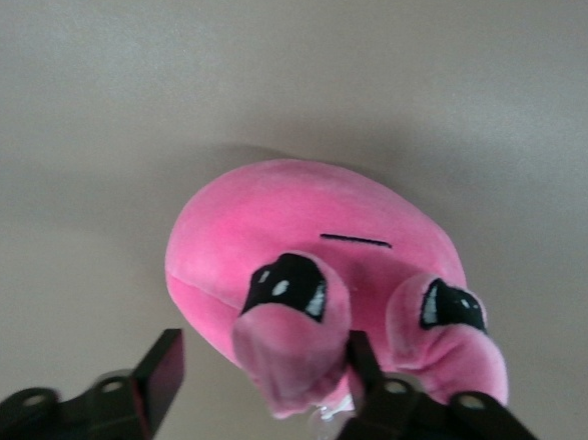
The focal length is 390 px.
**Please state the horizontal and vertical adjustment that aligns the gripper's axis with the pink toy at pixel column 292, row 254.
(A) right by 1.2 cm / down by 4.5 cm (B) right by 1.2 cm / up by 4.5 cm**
B

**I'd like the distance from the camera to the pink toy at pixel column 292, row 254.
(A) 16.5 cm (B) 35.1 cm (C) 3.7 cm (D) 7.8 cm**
A

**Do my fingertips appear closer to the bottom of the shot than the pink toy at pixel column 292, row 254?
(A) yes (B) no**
A

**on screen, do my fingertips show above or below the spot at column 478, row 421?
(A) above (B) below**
A

